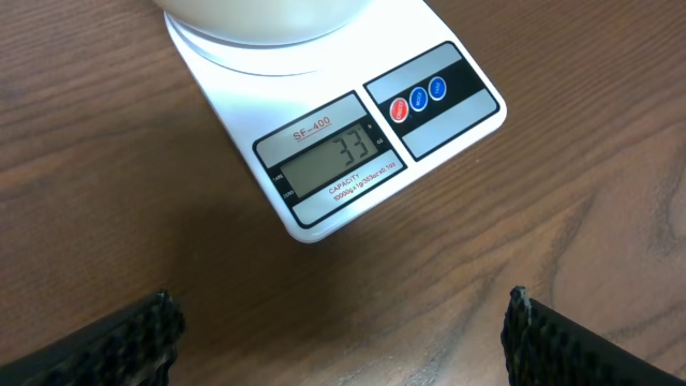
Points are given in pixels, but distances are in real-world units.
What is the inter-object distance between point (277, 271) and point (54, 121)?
0.540ft

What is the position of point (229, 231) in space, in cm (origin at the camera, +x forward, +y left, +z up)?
(19.0, 6.3, -2.0)

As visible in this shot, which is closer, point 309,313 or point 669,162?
point 309,313

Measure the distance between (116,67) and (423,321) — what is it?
9.60 inches

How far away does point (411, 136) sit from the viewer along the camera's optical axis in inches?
7.76

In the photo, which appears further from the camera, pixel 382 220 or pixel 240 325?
pixel 382 220

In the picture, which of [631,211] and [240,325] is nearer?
[240,325]

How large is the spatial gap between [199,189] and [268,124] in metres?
0.05

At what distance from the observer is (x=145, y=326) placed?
83mm

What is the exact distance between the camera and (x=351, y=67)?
0.20 m

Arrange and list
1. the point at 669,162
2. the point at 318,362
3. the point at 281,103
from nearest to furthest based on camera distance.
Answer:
1. the point at 318,362
2. the point at 281,103
3. the point at 669,162

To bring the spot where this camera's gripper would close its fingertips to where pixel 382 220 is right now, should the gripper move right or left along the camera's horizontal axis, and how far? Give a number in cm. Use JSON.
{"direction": "right", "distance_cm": 2.1}

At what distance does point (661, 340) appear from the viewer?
18.3cm

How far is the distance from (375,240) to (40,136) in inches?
8.13

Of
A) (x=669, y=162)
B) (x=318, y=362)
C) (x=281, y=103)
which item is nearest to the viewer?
(x=318, y=362)

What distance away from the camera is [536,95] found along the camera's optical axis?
23.2 cm

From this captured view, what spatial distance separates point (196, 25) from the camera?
16.5cm

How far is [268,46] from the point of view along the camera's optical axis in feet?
0.60

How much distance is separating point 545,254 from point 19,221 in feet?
0.95

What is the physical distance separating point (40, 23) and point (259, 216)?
0.20 metres

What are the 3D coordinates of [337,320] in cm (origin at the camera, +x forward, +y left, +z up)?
(17.8, 0.4, -6.5)

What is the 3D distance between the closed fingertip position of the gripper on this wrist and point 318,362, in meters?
0.09

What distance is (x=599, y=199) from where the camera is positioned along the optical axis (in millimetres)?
208

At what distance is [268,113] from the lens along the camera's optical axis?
0.19 m

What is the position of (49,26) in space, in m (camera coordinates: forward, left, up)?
(0.231, 0.198, 0.112)

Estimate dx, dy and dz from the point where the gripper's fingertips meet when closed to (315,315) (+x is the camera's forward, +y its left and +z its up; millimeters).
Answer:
(83, 14, -29)

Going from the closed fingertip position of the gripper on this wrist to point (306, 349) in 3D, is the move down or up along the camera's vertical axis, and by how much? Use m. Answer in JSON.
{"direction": "down", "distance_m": 0.044}
